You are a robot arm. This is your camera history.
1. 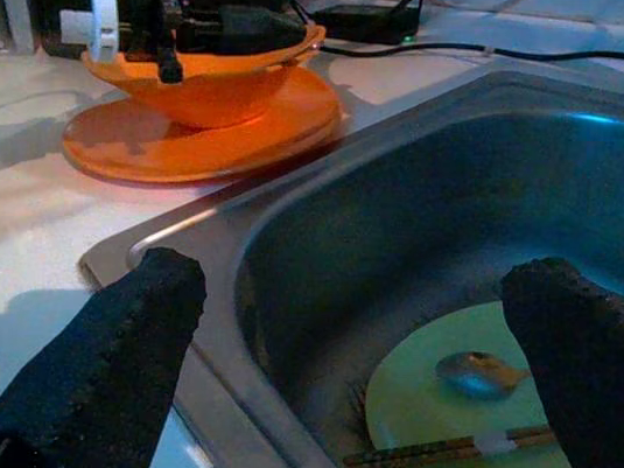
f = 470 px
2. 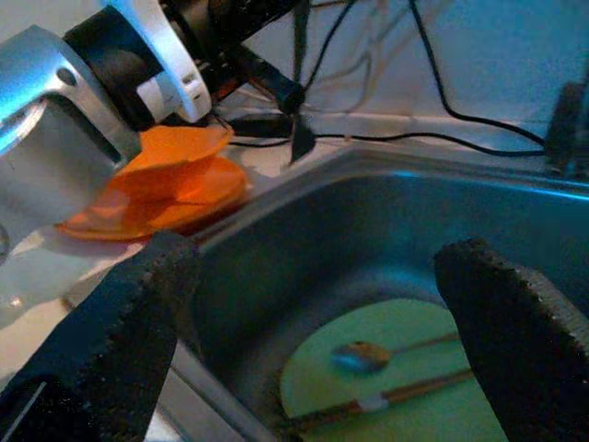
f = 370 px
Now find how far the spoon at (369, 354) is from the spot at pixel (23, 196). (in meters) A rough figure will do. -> about 0.35 m
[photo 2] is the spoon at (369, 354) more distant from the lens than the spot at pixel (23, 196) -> yes
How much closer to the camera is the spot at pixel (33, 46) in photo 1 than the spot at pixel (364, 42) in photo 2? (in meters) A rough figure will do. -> 0.27 m
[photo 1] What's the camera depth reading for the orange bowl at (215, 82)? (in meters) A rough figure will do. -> about 0.31 m
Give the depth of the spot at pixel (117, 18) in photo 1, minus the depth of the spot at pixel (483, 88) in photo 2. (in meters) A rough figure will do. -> -0.20 m
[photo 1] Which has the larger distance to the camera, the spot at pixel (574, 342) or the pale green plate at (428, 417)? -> the pale green plate at (428, 417)
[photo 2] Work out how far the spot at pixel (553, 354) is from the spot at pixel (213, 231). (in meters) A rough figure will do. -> about 0.34 m
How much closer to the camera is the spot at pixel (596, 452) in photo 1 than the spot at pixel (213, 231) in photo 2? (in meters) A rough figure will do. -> 0.30 m
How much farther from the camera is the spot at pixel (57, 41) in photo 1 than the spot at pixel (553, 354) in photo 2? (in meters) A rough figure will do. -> 0.19 m
